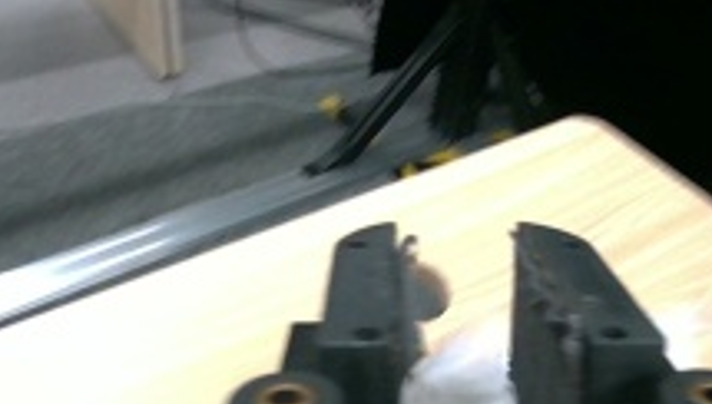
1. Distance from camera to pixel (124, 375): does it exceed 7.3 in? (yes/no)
Yes
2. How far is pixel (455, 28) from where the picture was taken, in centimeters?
The camera is separated from pixel (455, 28) by 139.1 cm.
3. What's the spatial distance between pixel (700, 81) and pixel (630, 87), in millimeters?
Measured point to point, pixel (700, 81) and pixel (630, 87) are 141 mm apart.
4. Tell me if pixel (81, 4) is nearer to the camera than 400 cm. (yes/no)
Yes
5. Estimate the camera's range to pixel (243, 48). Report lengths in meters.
The camera sees pixel (243, 48) at a depth of 1.776 m.
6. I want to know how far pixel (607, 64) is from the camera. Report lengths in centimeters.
The estimated depth of pixel (607, 64) from the camera is 124.4 cm.
